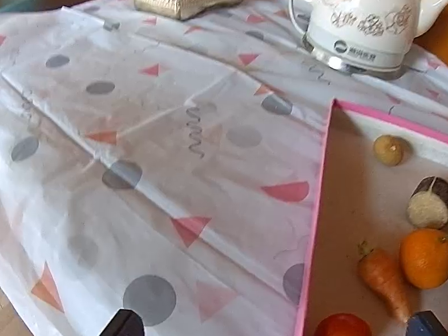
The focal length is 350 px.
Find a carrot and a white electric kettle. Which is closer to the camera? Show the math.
Carrot: pixel (379, 270), depth ≈ 20.5 cm
White electric kettle: pixel (370, 10), depth ≈ 37.0 cm
Depths: 20.5 < 37.0
Answer: carrot
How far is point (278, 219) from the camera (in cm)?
24.1
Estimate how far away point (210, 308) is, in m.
0.19
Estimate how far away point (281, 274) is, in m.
0.21
